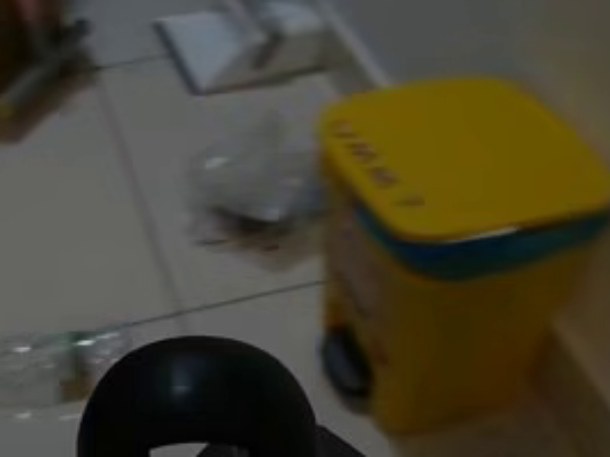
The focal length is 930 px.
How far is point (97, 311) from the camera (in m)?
1.021
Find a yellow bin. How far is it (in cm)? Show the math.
Pixel: (467, 316)
Edge pixels: (467, 80), (470, 412)
Size in the image = √((470 - 467)² + (412 - 80)²) = 332 px
Actual size ≈ 31.5 cm
Distance = focal length · actual size / size in the image = 930 · 31.5 / 332 = 88.2 cm
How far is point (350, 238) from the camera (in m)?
0.835
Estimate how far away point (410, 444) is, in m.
0.911
